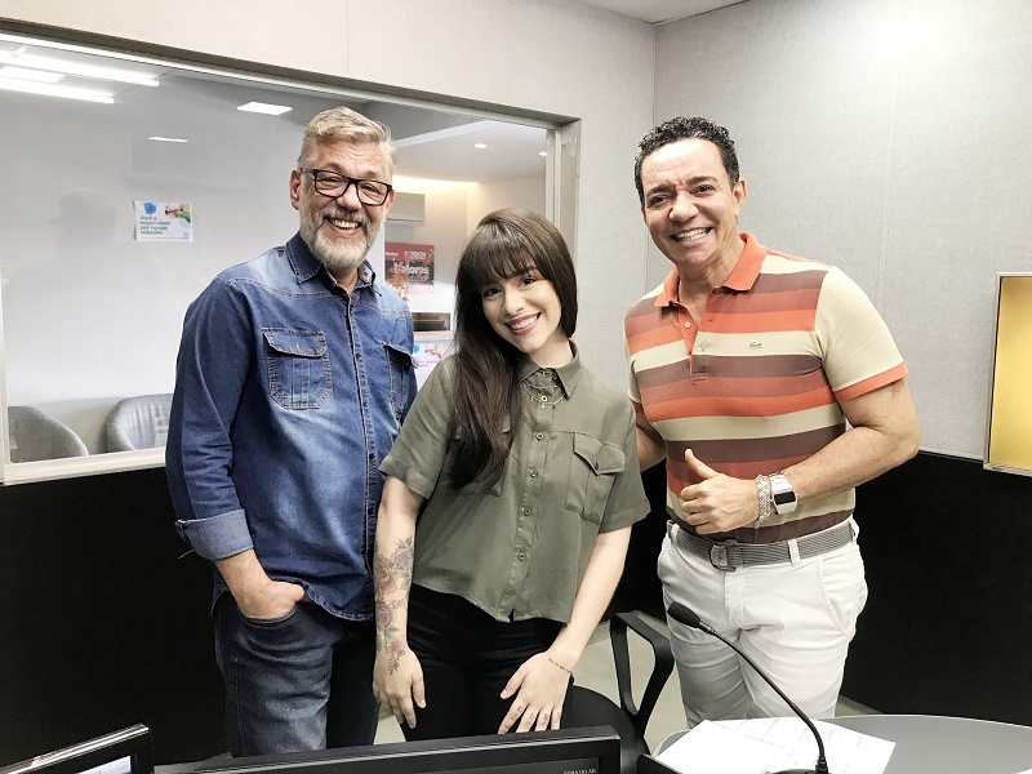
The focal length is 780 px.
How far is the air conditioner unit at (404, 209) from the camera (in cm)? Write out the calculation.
Opposite edges: (387, 216), (424, 216)
Physical span ≈ 15.1 cm
Span in pixels = 424 - 387 = 37 px
Depth = focal length * physical span / span in pixels = 780 * 15.1 / 37 = 318.3 cm
